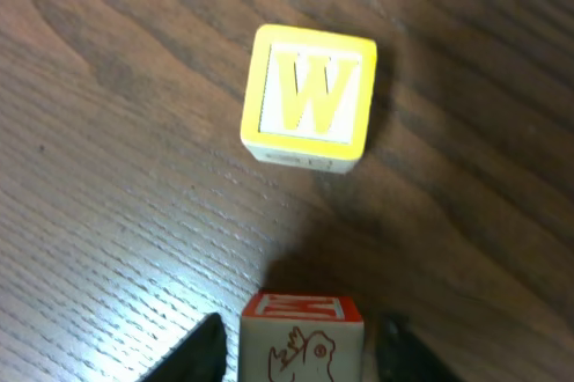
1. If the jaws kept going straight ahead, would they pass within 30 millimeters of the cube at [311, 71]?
nope
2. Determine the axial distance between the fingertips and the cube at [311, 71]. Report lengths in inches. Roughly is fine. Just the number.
1
